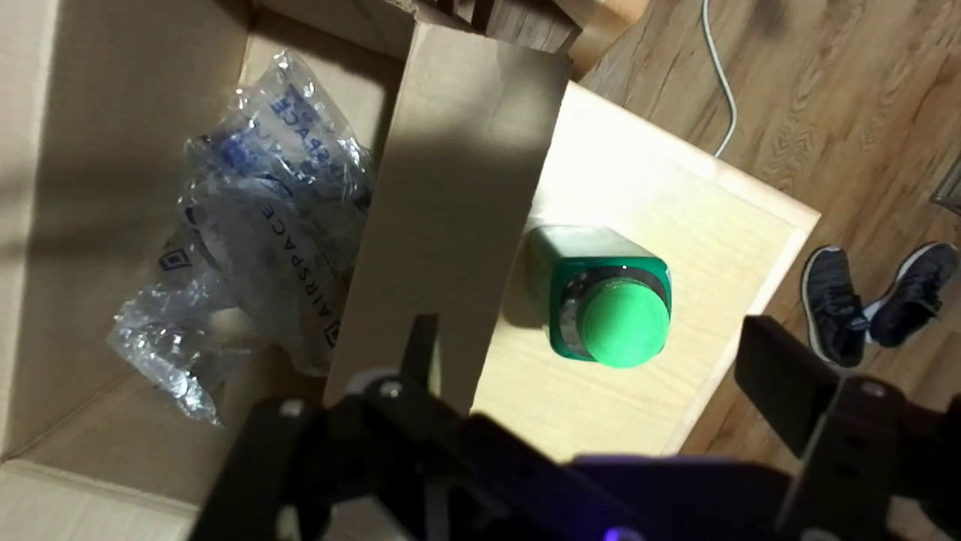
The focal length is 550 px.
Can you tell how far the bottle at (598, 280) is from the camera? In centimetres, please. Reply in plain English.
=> Depth: 36.5 centimetres.
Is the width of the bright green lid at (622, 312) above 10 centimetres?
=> no
